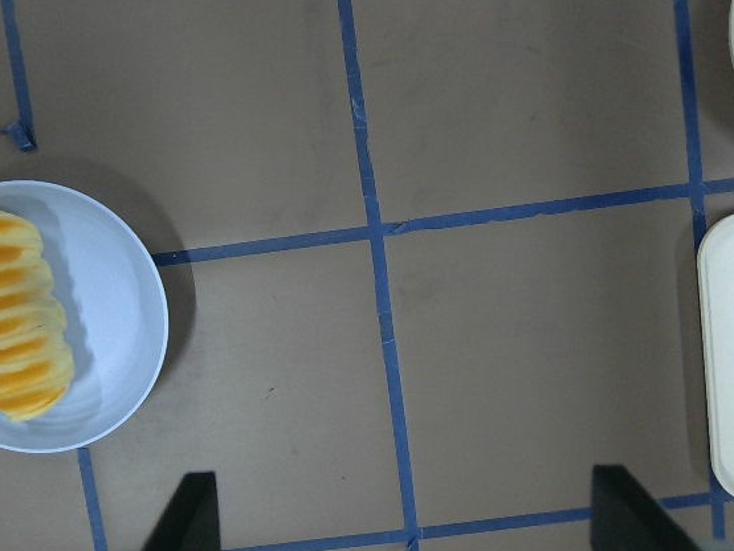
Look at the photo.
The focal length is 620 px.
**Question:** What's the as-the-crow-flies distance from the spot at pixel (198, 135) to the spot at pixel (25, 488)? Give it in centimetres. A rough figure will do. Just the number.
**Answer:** 30

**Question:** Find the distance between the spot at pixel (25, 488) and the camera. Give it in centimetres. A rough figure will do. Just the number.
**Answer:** 47

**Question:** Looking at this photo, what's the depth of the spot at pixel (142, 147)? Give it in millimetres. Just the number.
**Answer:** 445

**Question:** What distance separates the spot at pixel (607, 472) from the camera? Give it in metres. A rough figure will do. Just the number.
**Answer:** 0.14

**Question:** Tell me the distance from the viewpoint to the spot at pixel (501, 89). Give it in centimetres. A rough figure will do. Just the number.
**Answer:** 44

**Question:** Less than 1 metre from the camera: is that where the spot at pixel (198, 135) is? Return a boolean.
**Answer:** True

